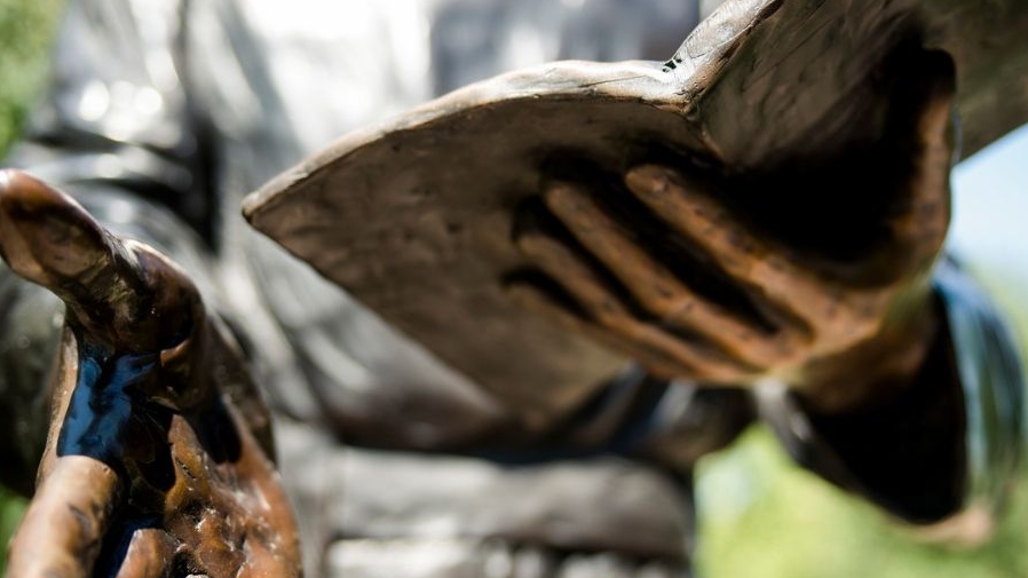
Give the depth of the statue sleeve at (926, 426) relative to the camera. Report lengths in millimeters. A rough figure will do.
1117 mm
